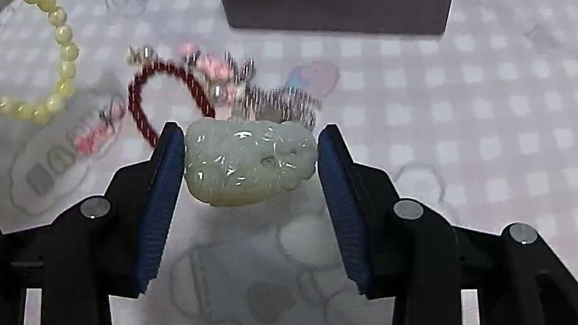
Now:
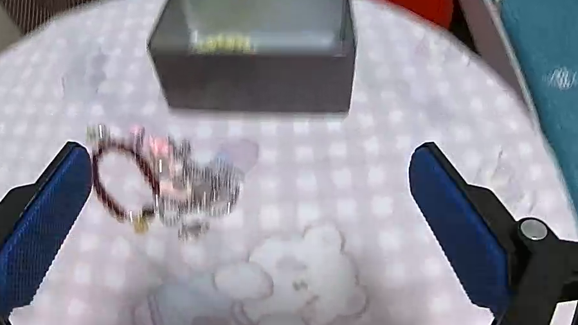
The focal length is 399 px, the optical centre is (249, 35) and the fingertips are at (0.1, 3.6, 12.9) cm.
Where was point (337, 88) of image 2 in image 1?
out of view
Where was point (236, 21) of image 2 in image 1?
out of view
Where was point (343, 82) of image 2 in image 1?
out of view
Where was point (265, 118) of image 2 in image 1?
[346, 38]
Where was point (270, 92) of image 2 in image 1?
[355, 1]
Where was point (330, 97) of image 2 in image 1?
[426, 12]
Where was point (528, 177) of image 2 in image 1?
out of view
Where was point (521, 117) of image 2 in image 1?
out of view
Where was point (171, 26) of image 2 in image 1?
out of view
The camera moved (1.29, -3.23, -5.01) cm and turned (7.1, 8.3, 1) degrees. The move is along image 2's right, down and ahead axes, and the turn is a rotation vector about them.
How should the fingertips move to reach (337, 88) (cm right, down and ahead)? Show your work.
Same point in image 1: out of view, so can't triangulate
Depth by eye ~ 27.2 cm
Right of the camera = (x - centre x) * depth / focal length = (337 - 249) * 27.2 / 399 = 6.0 cm
Down from the camera = (y - centre y) * depth / focal length = (88 - 35) * 27.2 / 399 = 3.6 cm
Offset = (right, down, depth) - fingertips = (6.0, 3.6, 27.2) - (0.1, 3.6, 12.9) = (5.9, 0.0, 14.3) cm
Is that point where the fingertips would close? no
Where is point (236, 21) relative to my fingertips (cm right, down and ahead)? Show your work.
Same point in image 1: out of view, so can't triangulate
Depth by eye ~ 36.0 cm
Right of the camera = (x - centre x) * depth / focal length = (236 - 249) * 36.0 / 399 = -1.2 cm
Down from the camera = (y - centre y) * depth / focal length = (21 - 35) * 36.0 / 399 = -1.3 cm
Offset = (right, down, depth) - fingertips = (-1.2, -1.3, 36.0) - (0.1, 3.6, 12.9) = (-1.3, -4.9, 23.1) cm
Is that point where the fingertips would close? no
